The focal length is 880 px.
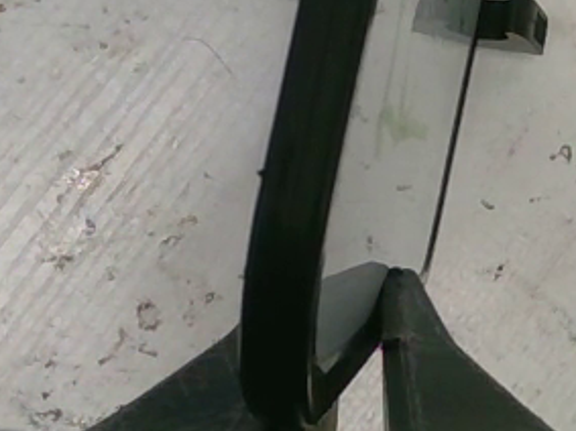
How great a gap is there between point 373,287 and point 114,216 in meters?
0.154

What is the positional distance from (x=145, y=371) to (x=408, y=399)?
197 mm

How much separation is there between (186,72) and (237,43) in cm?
1.8

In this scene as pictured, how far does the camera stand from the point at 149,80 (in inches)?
10.70

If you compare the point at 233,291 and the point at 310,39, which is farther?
the point at 233,291

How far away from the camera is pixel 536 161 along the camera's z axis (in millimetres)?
285

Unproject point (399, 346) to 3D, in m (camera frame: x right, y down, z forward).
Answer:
(0.013, 0.015, 0.104)

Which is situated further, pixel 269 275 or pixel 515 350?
pixel 515 350

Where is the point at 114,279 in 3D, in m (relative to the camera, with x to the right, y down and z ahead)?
(-0.051, 0.019, 0.274)

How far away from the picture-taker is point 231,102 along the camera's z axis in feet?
0.900

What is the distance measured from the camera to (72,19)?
10.58 inches

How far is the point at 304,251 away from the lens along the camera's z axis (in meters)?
0.088

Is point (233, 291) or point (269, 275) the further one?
point (233, 291)

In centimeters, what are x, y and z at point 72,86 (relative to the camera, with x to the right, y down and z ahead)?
(-6.3, -3.9, 27.0)

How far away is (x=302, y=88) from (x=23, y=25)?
205 mm

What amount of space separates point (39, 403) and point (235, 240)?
0.075 m

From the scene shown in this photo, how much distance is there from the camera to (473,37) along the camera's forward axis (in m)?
0.277

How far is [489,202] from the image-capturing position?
0.284 m

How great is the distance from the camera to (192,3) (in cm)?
27.1

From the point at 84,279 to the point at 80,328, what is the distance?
0.015m

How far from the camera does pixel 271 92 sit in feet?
0.902
